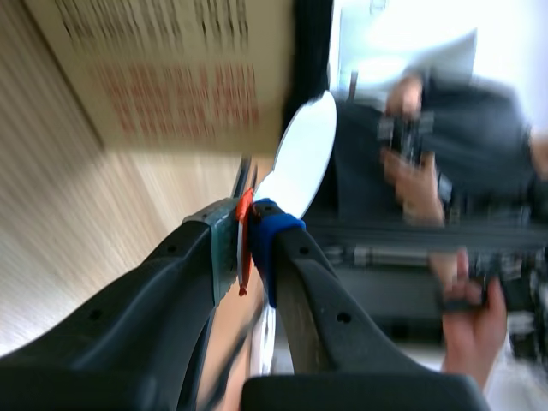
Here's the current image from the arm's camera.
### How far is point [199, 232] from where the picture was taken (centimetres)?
That's 9 centimetres.

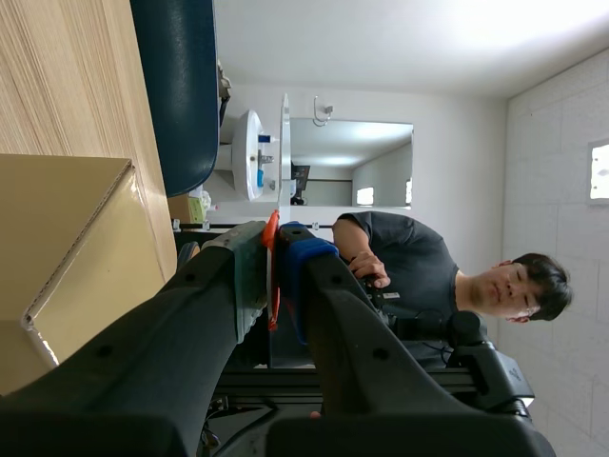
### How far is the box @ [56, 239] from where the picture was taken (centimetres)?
That's 13 centimetres.

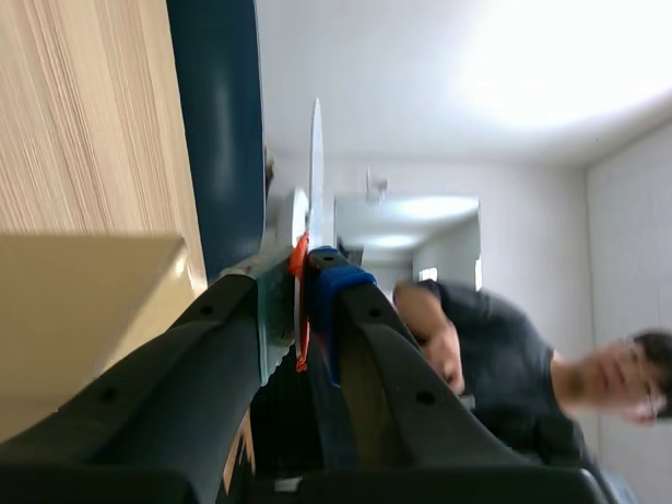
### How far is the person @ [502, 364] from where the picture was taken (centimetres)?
That's 98 centimetres.

